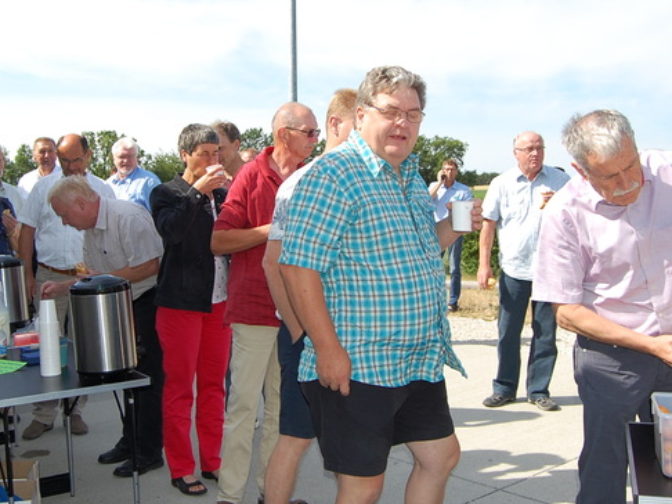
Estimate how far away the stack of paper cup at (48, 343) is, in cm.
321.7
